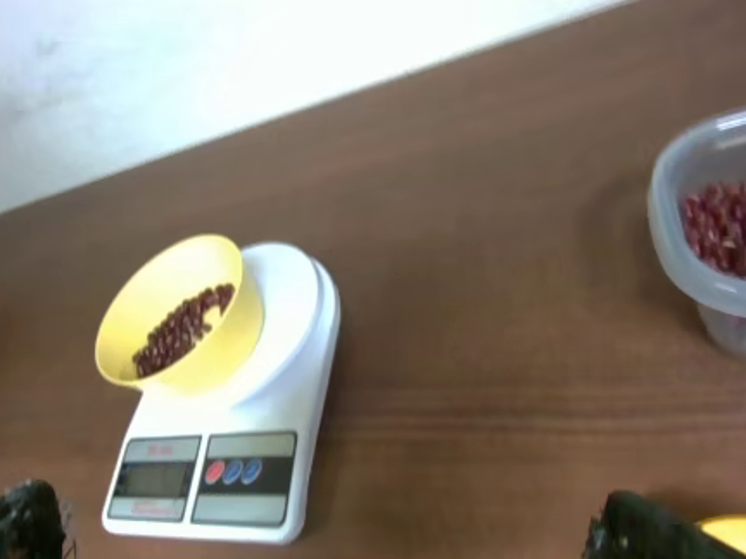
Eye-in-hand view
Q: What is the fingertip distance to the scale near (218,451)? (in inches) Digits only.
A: 11.0
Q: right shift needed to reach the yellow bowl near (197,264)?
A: No
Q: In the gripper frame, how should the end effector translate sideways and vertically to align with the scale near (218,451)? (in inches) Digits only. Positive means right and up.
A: (-3.0, -6.3)
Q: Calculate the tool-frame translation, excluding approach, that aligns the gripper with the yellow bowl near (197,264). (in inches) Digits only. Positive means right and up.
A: (-4.0, -2.8)
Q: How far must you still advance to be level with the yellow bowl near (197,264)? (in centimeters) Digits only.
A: 31.7
